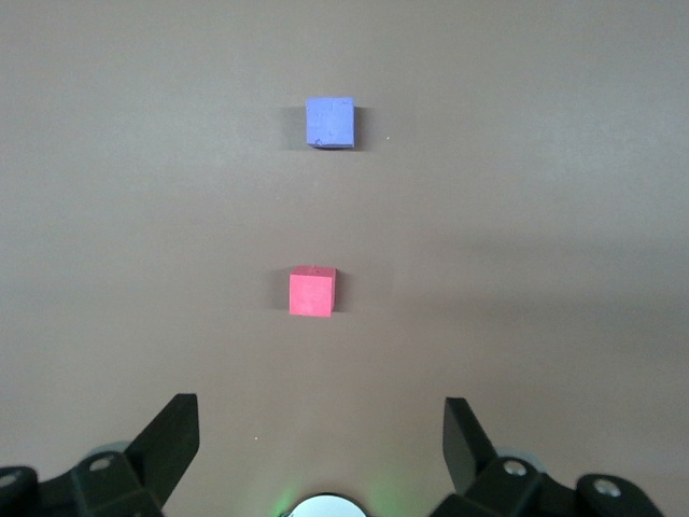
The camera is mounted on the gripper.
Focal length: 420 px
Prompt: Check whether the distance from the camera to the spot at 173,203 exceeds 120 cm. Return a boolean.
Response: False

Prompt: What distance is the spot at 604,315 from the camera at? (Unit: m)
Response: 0.636 m, roughly.

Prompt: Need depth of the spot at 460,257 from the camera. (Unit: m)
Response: Maybe 0.629 m.

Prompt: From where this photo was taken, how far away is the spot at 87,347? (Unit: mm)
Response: About 680 mm from the camera.

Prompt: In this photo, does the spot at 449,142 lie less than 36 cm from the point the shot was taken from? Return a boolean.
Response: False

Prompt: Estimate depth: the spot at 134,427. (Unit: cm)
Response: 70.6 cm from the camera.

